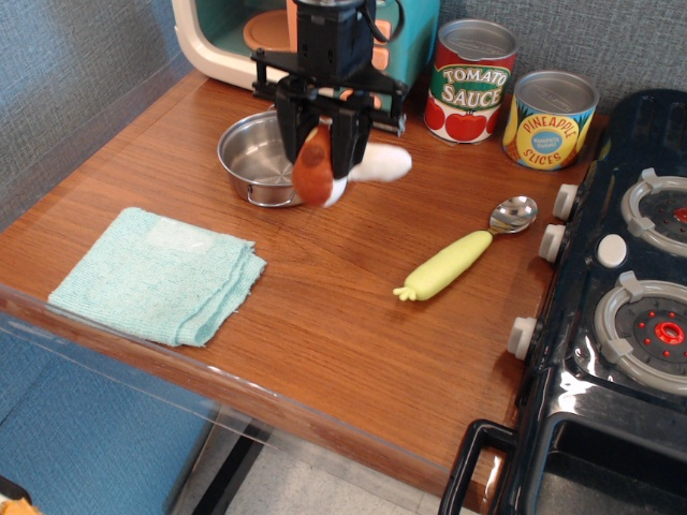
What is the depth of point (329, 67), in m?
0.367
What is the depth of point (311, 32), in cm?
36.0
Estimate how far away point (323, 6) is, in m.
0.340
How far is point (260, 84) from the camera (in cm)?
40.8
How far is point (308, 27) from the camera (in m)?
0.360
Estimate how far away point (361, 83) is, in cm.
37.0
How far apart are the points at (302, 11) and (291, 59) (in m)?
0.042
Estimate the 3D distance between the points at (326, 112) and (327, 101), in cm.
0.6
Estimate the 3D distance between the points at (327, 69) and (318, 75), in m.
0.008
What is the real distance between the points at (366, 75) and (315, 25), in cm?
4.2
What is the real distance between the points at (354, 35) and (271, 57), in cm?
5.8
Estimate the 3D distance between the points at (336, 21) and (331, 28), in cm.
0.5
